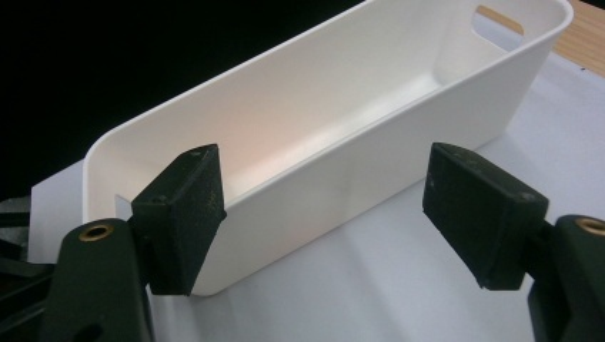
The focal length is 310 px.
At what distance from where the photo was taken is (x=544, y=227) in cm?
7.2

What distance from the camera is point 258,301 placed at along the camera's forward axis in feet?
0.701

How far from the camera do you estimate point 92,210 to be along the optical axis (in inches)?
6.60

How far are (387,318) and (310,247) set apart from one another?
0.226ft

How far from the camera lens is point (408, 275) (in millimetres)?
199

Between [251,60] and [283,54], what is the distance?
0.022m

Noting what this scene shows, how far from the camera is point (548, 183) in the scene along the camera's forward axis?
0.210 meters

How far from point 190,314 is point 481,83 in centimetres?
23.6

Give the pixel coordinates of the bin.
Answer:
(343, 134)

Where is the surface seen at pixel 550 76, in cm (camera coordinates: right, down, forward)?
(20.8, -7.9, 25.8)

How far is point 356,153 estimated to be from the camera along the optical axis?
0.160 m

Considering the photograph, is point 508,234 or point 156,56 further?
point 156,56

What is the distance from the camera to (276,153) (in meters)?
0.269

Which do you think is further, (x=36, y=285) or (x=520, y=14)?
(x=520, y=14)

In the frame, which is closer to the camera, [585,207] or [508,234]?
[508,234]

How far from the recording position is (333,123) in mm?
272

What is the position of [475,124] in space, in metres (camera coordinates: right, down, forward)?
(0.111, -0.030, 0.198)

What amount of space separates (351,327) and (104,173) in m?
0.182
